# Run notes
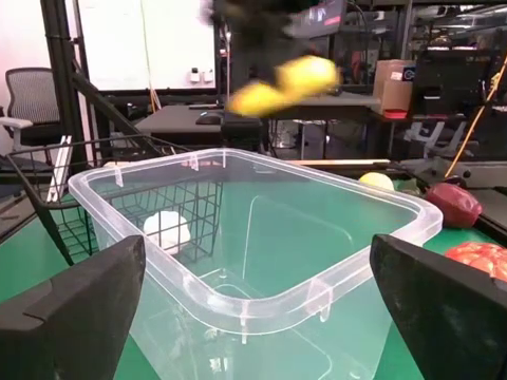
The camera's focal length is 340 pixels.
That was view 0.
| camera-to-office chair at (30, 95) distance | 3275 millimeters |
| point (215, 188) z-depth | 375 millimeters |
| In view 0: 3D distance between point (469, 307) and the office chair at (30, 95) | 4051 millimeters |
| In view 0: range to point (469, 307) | 72 millimeters |
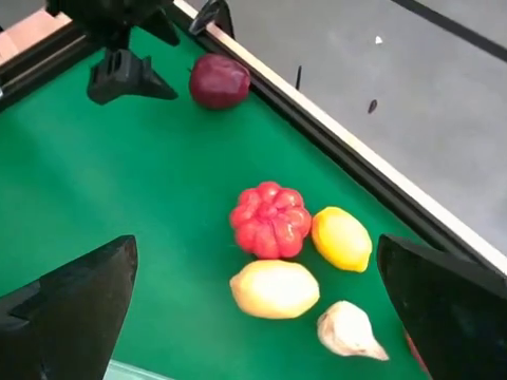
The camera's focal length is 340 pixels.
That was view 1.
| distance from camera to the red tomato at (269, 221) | 333 millimeters |
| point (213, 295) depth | 360 millimeters |
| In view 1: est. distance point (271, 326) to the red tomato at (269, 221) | 107 millimeters |
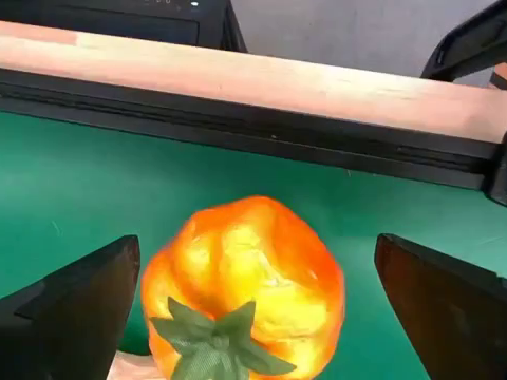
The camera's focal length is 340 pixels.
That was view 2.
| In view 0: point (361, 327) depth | 202 millimeters |
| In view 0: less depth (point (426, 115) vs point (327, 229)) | point (327, 229) |
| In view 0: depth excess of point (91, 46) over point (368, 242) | 3147 millimeters |
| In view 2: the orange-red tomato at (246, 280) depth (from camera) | 114 millimeters |
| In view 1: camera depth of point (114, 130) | 470 millimeters |
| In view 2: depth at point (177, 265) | 121 millimeters |
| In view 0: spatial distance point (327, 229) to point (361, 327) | 93 millimeters |
